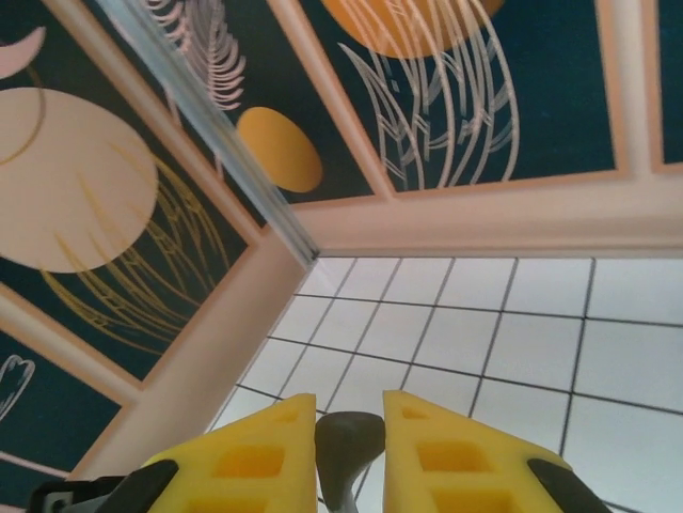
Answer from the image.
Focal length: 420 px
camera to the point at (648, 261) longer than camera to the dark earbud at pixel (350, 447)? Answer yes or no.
yes
